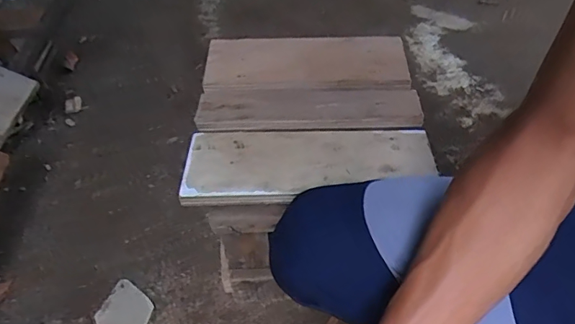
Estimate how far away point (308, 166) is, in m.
0.51
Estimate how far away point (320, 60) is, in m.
0.62
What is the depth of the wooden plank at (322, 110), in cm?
57.8
